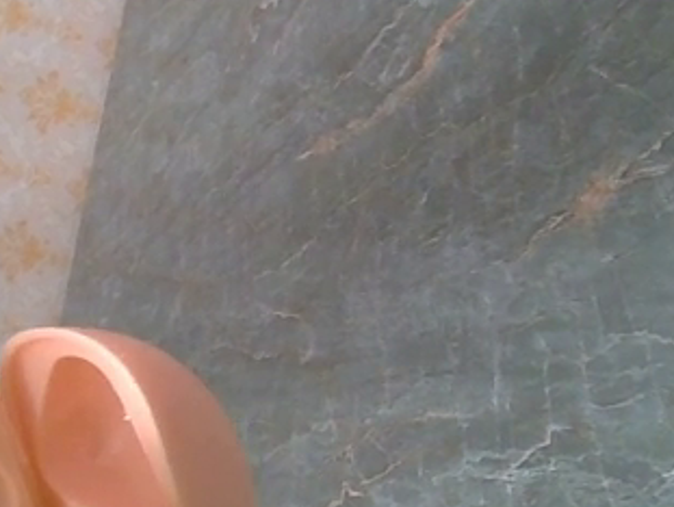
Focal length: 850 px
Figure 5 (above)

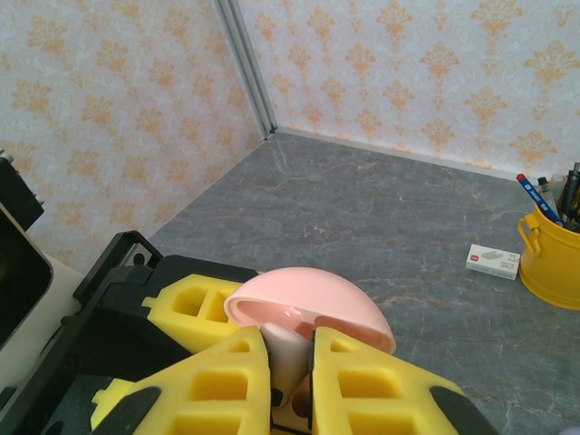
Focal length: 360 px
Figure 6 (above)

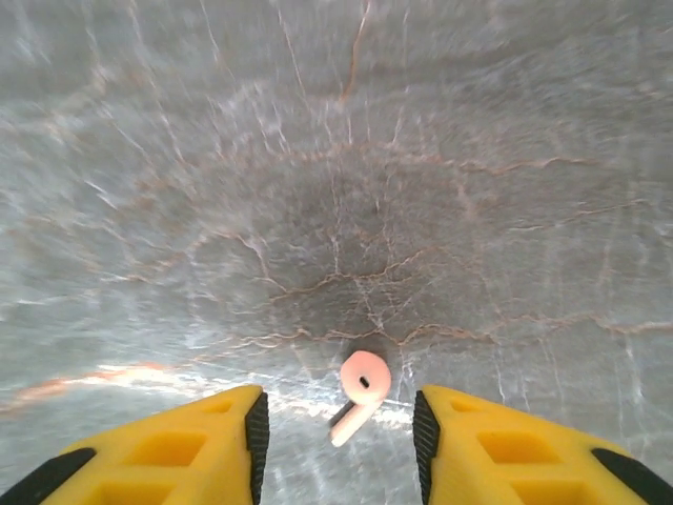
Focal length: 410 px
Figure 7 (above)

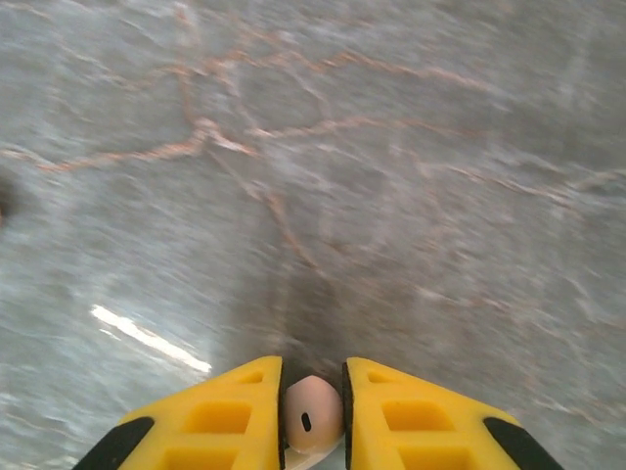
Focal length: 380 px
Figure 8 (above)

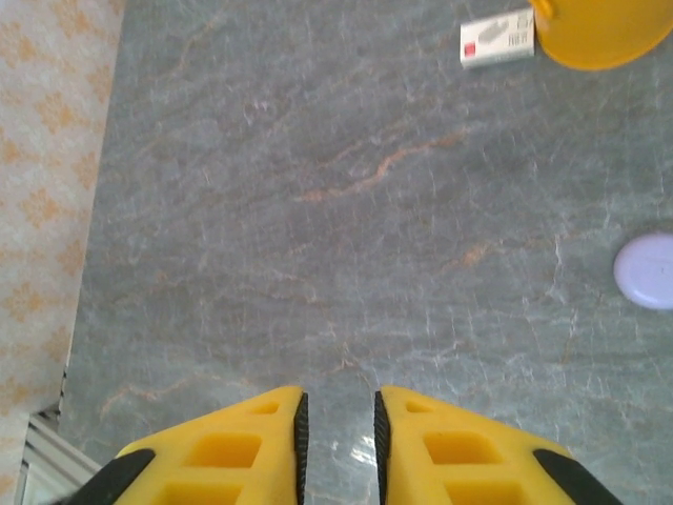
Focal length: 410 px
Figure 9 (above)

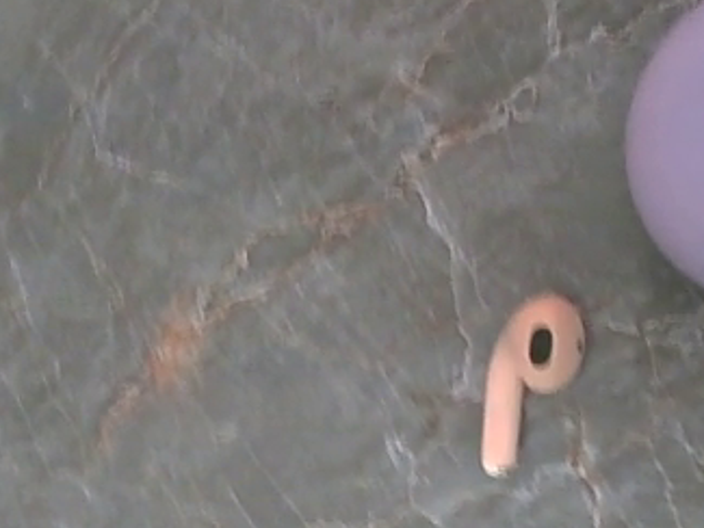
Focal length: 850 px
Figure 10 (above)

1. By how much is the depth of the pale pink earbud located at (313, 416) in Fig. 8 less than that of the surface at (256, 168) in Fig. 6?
664 mm
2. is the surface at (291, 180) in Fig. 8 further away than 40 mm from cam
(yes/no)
Yes
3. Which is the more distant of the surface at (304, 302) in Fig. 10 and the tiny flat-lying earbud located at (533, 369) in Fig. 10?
The surface at (304, 302) in Fig. 10
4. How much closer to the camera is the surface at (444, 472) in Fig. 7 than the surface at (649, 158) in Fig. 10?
52 mm
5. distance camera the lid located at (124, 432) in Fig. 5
83 mm
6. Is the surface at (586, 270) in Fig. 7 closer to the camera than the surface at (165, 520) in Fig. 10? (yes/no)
Yes
